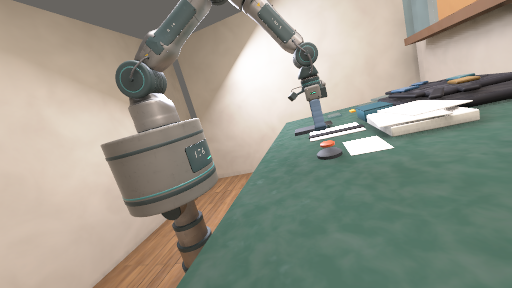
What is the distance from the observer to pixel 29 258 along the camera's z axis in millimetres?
1282

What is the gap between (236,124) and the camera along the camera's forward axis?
305.0 cm

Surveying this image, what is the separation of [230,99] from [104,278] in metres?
2.359

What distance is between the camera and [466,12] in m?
1.286

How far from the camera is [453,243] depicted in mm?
275

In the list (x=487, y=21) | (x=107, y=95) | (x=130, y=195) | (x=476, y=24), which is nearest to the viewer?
(x=130, y=195)

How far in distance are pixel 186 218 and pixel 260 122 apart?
89.69 inches

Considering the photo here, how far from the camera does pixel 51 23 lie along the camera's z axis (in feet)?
5.514

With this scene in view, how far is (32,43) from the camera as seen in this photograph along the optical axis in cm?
153.2

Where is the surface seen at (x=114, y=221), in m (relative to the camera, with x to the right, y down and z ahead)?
(-1.276, 0.699, 1.818)

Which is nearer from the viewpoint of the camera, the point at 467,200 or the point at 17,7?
the point at 467,200

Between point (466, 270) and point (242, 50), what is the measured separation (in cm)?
292.8

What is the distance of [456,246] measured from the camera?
27.0cm

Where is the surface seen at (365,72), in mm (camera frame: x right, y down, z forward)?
(1341, -876, 2470)

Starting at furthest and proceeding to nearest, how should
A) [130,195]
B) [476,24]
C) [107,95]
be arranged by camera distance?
[107,95] → [476,24] → [130,195]

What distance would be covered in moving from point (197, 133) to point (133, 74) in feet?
0.897

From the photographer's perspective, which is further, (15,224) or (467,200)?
(15,224)

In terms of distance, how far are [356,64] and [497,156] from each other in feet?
7.765

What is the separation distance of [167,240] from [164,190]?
1.608 m

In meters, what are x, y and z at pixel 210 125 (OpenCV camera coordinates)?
(-0.713, -0.290, 3.160)

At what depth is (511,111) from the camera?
672mm

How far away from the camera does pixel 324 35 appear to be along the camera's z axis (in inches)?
97.51

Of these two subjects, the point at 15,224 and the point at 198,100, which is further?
the point at 198,100
